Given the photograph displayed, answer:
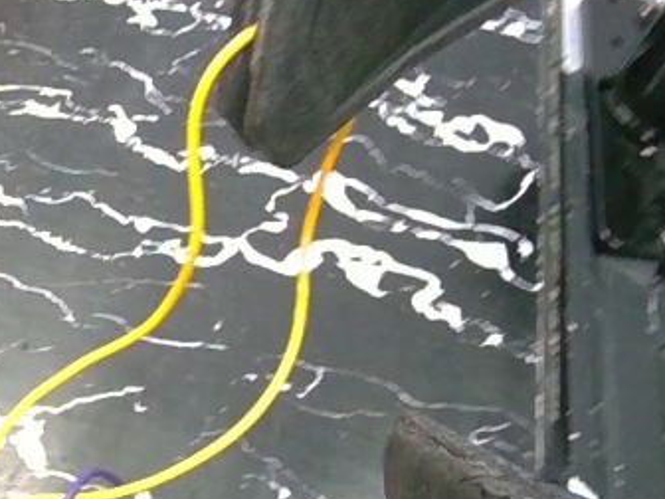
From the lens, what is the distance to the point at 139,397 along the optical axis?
0.314 metres

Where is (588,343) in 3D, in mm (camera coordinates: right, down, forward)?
(107, 42, 395)

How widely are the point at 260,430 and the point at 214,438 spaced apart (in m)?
0.018

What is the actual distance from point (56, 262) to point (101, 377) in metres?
0.056

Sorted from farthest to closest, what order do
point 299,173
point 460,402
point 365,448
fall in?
point 299,173
point 460,402
point 365,448

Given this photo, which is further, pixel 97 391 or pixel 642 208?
pixel 642 208

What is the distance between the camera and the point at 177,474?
300mm

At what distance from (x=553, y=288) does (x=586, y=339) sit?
27 mm

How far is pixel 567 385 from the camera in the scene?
0.377 metres

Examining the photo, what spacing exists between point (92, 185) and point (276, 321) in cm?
10.2

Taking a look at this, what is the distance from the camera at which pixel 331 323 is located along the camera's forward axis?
361 millimetres

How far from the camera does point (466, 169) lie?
0.439 metres

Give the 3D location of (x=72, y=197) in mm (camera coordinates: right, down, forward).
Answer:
(-112, -23, 361)

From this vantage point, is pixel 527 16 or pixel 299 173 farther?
pixel 527 16

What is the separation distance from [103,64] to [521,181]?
0.210 metres

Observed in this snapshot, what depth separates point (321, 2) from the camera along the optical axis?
135mm

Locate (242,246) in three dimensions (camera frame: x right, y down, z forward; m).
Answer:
(-0.039, -0.001, 0.372)

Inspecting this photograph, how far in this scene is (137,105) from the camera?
40.5 centimetres

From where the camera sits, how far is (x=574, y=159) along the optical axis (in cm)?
46.3

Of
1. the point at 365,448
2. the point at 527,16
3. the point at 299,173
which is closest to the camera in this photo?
the point at 365,448

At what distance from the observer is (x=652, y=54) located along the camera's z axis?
459 millimetres

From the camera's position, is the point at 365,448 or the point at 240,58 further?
the point at 365,448

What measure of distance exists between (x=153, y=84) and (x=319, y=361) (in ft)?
0.542
